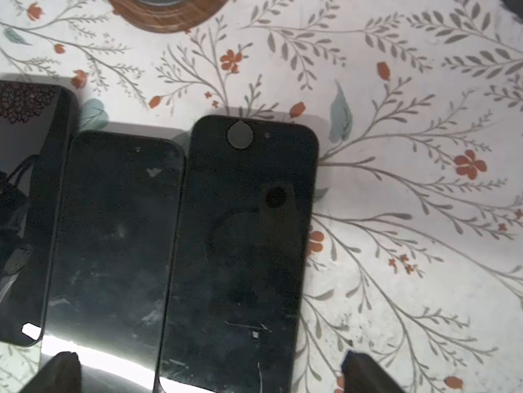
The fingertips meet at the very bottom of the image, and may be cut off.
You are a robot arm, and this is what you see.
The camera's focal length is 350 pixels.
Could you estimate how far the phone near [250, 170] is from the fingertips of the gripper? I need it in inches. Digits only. 4.5
